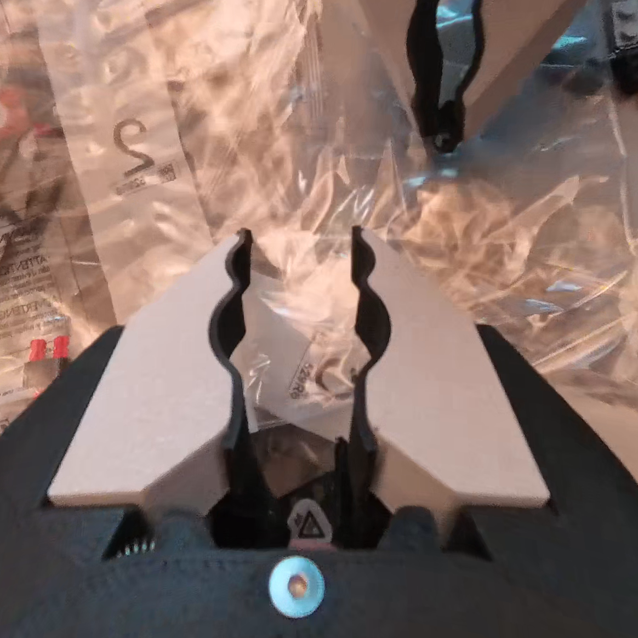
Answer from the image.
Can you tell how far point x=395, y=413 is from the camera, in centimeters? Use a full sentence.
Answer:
From the lens, point x=395, y=413 is about 7.6 centimeters away.
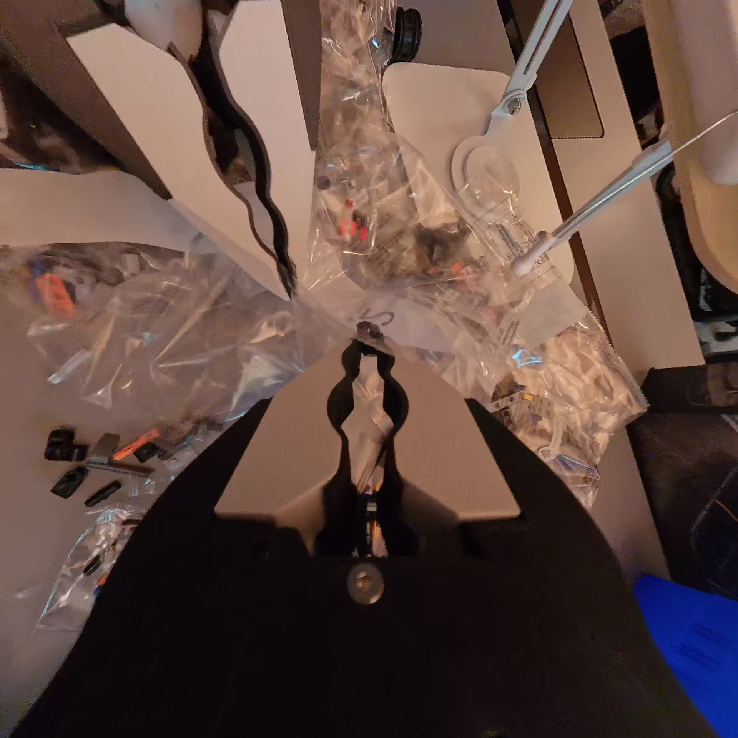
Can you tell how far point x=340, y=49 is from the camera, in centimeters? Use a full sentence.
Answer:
From the lens, point x=340, y=49 is about 23.4 centimeters away.
